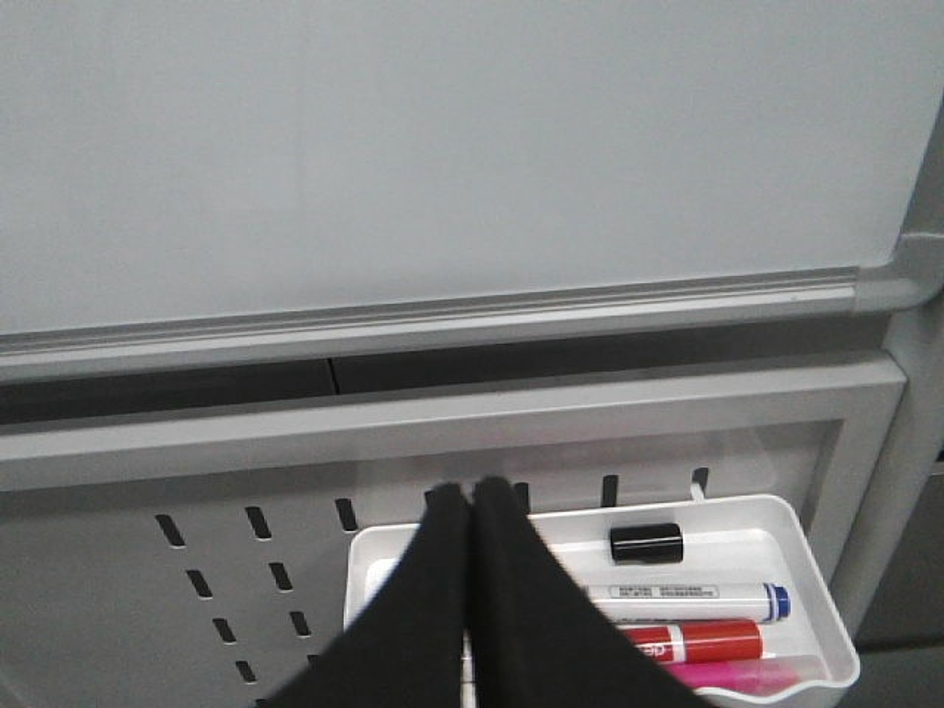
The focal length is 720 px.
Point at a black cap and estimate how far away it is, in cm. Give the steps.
Pixel: (648, 545)
Edge pixels: (609, 543), (685, 543)
Size in the image = 685 - 609 = 76 px
Real size ≈ 3.7 cm
Distance from the camera = focal length * real size / size in the image = 720 * 3.7 / 76 = 35.1 cm
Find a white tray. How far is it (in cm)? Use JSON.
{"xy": [797, 539], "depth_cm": 36.2}
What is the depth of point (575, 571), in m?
0.37
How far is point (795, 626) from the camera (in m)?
0.34
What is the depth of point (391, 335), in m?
0.32
